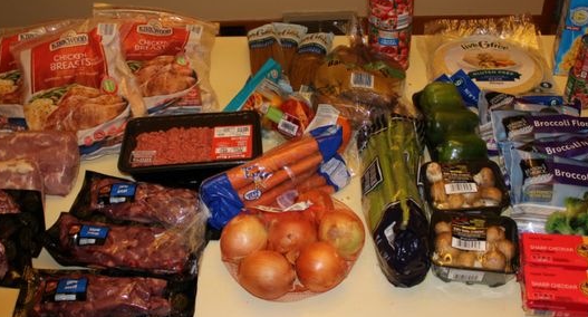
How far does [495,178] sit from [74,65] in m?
0.97

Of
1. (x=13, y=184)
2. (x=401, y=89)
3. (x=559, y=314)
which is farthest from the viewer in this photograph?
(x=401, y=89)

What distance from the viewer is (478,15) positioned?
117 inches

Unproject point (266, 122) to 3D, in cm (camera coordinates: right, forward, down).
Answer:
(-6, 122, -8)

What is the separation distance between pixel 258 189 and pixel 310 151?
0.43 feet

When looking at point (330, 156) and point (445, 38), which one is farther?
point (445, 38)

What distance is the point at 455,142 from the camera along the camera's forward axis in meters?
1.07

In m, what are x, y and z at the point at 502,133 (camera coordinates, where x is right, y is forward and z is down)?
(0.42, 1.09, -0.05)

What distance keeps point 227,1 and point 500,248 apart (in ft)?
7.56

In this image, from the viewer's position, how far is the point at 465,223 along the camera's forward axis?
93 cm

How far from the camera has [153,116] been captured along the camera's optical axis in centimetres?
121

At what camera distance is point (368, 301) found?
3.02 ft

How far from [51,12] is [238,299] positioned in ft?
8.34

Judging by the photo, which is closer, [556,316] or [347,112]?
[556,316]

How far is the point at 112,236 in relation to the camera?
982 mm

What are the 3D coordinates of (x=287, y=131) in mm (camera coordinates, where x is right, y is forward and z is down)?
(-15, 1189, -60)

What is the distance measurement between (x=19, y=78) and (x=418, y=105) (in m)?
0.94

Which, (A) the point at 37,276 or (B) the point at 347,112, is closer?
(A) the point at 37,276

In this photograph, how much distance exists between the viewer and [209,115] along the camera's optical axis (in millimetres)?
1199

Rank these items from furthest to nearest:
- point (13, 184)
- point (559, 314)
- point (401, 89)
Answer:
point (401, 89) → point (13, 184) → point (559, 314)

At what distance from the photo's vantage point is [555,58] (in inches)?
53.8

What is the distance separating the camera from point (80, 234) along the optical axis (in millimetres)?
976

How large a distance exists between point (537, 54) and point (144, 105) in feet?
3.28
